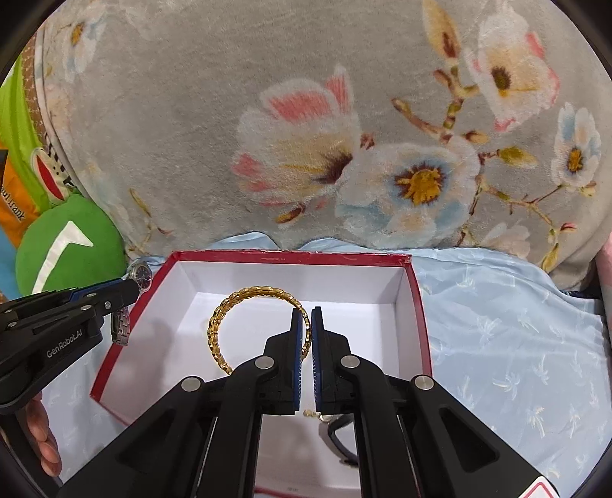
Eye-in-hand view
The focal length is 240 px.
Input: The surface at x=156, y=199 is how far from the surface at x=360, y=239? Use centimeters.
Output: 36.2
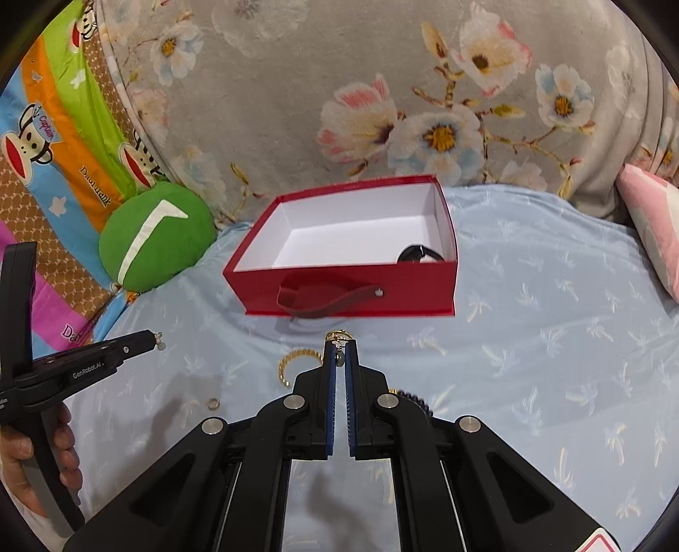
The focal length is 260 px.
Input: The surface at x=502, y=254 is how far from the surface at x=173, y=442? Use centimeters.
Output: 58.0
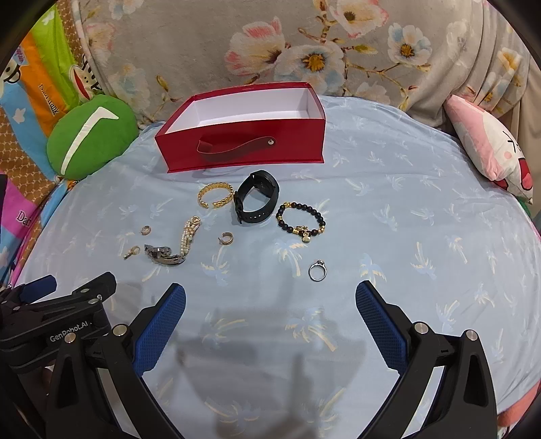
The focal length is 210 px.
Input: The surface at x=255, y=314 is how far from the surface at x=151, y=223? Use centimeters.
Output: 22.5
